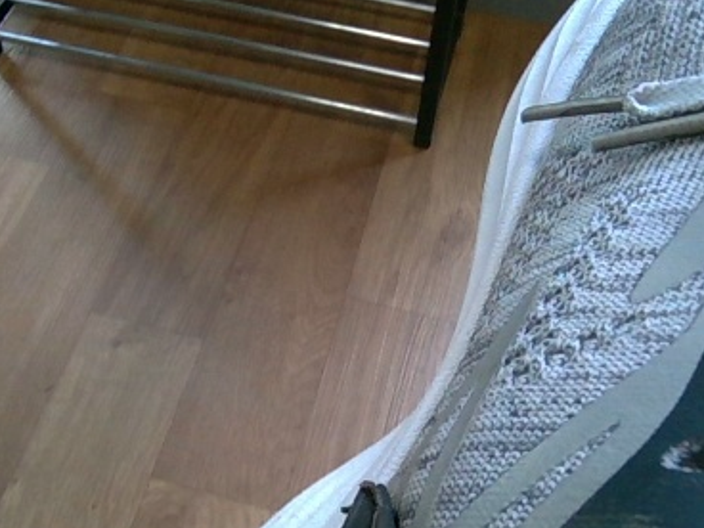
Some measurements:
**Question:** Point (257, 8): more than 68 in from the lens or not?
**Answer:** No.

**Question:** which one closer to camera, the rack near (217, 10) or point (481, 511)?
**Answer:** point (481, 511)

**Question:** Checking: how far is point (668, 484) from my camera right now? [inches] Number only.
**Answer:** 2.4

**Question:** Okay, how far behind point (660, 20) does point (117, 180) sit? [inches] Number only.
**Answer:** 27.4

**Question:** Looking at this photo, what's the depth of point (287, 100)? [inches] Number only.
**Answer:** 34.0

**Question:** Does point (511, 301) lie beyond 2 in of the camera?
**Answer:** Yes.

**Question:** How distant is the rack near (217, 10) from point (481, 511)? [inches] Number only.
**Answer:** 38.2

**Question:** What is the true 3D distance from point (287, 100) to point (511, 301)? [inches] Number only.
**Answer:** 31.1

